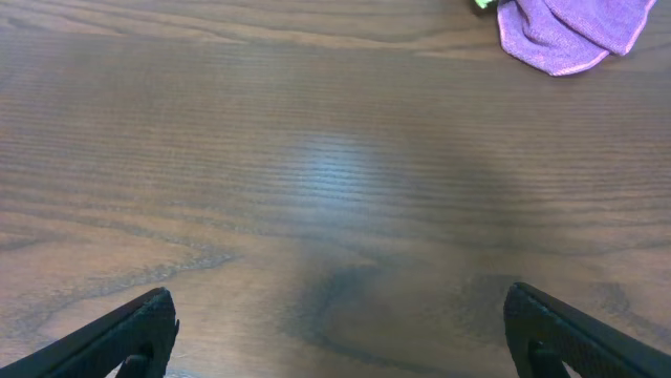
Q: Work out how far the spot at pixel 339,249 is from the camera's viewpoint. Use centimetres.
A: ~19.5 cm
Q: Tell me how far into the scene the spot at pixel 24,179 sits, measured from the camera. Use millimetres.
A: ~212 mm
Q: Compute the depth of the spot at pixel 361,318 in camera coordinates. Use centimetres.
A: ~17.6 cm
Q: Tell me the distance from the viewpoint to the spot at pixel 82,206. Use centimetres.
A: ~20.4 cm
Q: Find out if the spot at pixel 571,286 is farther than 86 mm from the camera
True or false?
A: true
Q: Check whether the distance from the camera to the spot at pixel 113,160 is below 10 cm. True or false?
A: false
